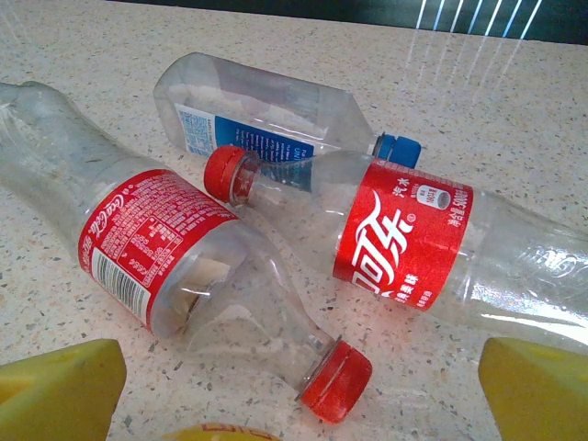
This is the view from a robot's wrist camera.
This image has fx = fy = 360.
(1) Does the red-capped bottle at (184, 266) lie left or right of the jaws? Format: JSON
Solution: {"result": "left"}
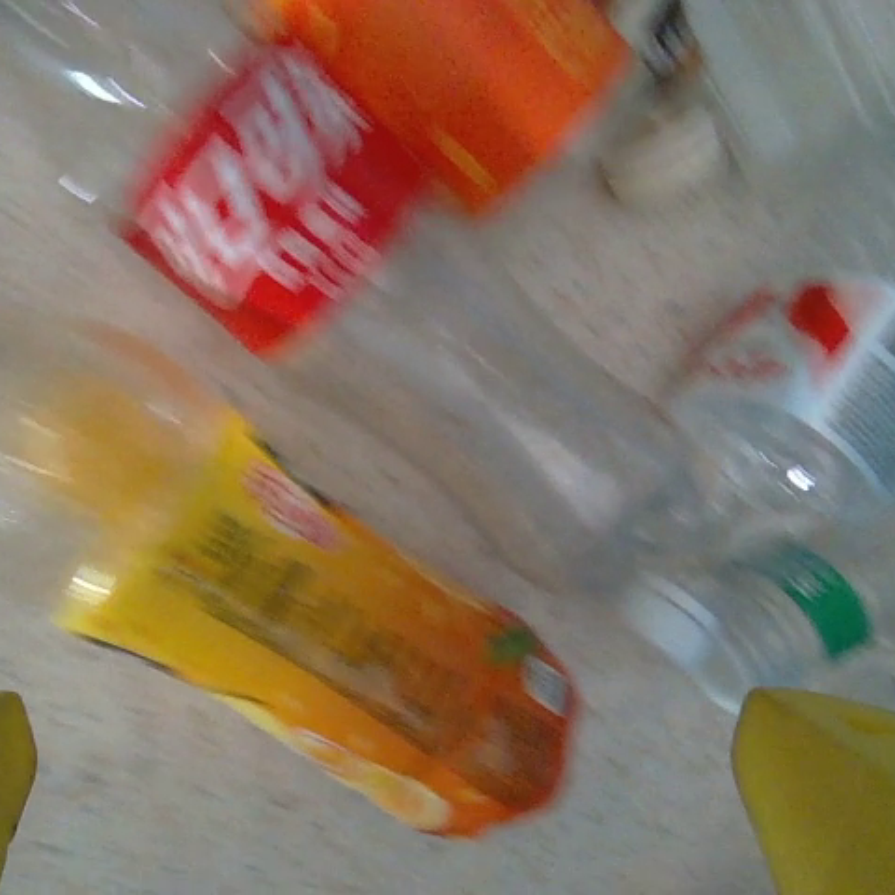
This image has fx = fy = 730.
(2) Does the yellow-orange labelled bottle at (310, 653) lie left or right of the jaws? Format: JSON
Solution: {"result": "left"}
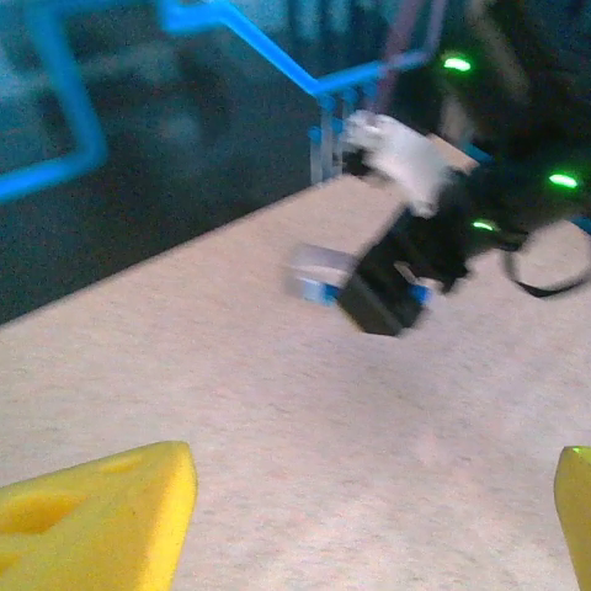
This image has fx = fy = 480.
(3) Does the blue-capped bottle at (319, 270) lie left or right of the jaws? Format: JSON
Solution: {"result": "left"}
